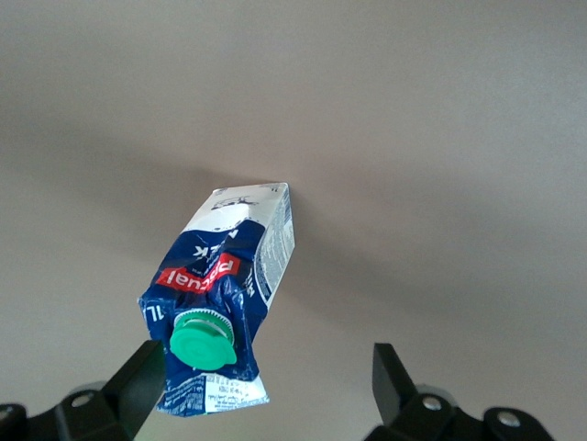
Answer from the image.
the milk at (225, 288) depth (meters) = 0.179
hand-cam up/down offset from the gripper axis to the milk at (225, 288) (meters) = up: 0.024
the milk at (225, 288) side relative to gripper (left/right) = left
